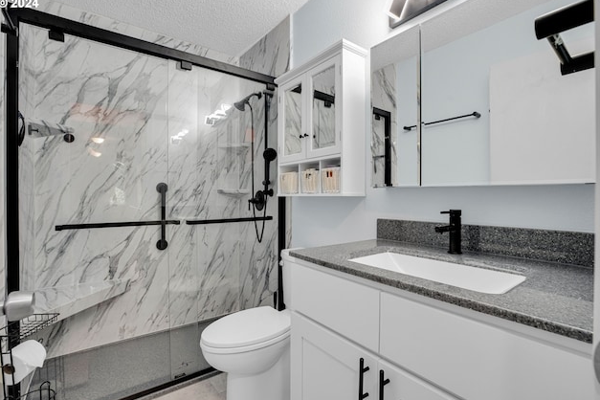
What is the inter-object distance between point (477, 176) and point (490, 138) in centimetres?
15

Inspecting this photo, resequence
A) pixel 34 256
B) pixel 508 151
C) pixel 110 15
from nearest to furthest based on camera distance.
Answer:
1. pixel 508 151
2. pixel 34 256
3. pixel 110 15

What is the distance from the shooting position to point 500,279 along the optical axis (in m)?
0.98

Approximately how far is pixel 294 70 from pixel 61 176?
1693 millimetres

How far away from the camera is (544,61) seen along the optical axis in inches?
40.3

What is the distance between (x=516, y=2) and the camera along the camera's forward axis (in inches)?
43.4

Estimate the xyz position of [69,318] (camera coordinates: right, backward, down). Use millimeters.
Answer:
(-1585, -2076, 812)

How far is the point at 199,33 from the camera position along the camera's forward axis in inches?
101

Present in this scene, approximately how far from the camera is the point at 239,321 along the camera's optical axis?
1692 millimetres

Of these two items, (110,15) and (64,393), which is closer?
(64,393)

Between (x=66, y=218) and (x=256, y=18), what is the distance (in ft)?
6.63

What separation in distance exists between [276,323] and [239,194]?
1054mm

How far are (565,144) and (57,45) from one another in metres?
2.66

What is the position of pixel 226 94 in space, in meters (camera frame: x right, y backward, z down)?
(-0.55, -2.24, -0.79)

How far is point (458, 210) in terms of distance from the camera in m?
1.25

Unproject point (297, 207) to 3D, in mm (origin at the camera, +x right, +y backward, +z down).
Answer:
(-21, -2274, 54)

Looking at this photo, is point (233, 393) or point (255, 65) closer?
point (233, 393)

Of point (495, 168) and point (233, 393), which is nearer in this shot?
point (495, 168)

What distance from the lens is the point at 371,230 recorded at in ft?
5.46

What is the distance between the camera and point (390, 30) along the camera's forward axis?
1.57m

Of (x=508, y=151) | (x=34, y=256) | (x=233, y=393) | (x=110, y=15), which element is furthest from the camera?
(x=110, y=15)

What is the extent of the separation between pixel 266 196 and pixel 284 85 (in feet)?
2.79

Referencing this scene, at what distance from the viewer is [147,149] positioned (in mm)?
2228
